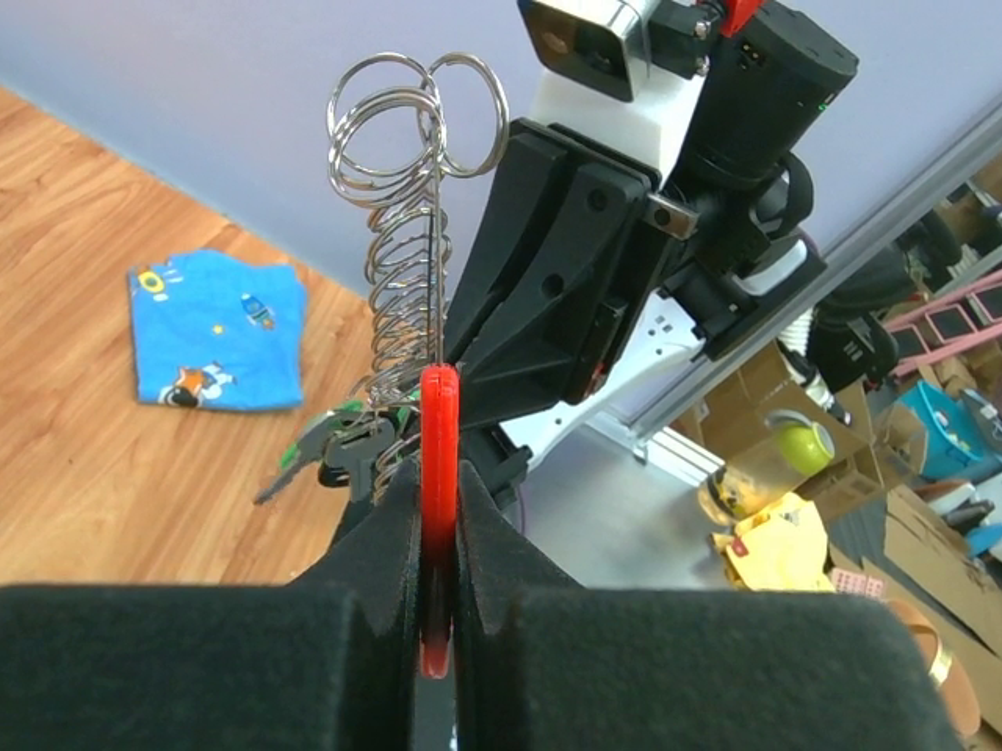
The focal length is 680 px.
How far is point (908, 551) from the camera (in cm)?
251.3
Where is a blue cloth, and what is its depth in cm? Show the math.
Pixel: (218, 305)
Edges: (133, 330), (301, 330)
Span in pixels = 301 − 133 = 168 px
Physical span ≈ 15.9 cm
Distance = focal length × physical span / span in pixels = 680 × 15.9 / 168 = 64.4 cm
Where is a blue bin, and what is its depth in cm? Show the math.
Pixel: (955, 457)
Edges: (933, 386), (960, 476)
Span in pixels = √((960 − 933)² + (476 − 386)²) = 94 px
Physical span ≈ 41.5 cm
Distance = focal length × physical span / span in pixels = 680 × 41.5 / 94 = 300.2 cm
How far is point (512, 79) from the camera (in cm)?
68.1
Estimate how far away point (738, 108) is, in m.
0.266
